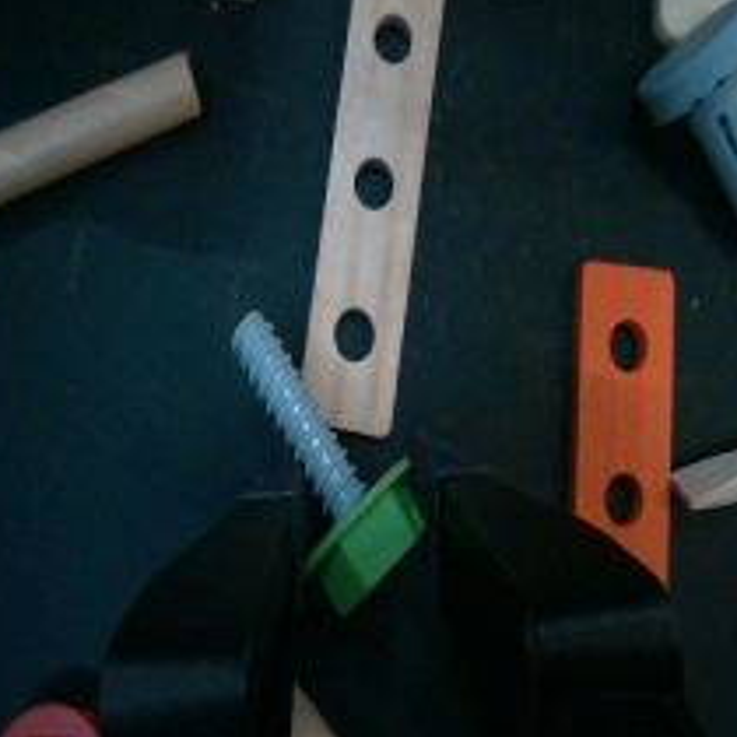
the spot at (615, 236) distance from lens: 139 mm
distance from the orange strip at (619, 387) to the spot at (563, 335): 16 mm
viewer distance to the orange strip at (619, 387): 133 mm
